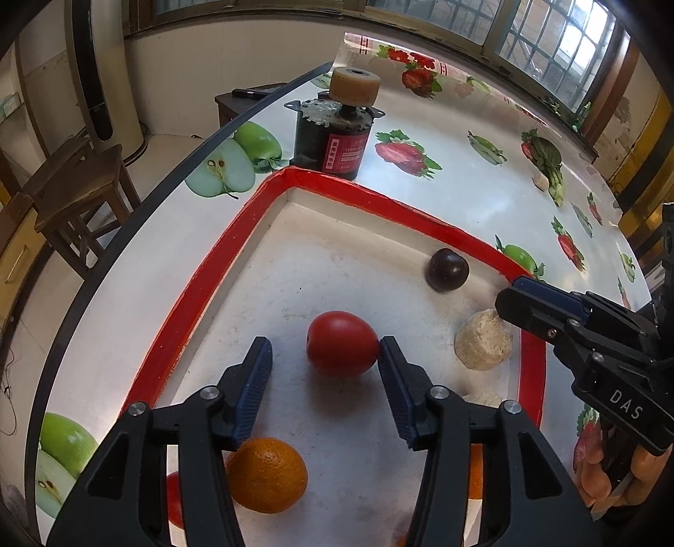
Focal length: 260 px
Which side of the image, right or left, is farther from the dark plum?
Left.
If the orange near (268, 476) and the tan wheel swapped places, would the orange near (268, 476) look bigger to the camera afterward?
No.
Pulling the dark plum toward the side edge of the photo it's closest to: left or right?
Right.
Making a collage where they overlap and the real depth order is kept, which of the dark plum or the orange near (268, 476) goes in front?
The orange.
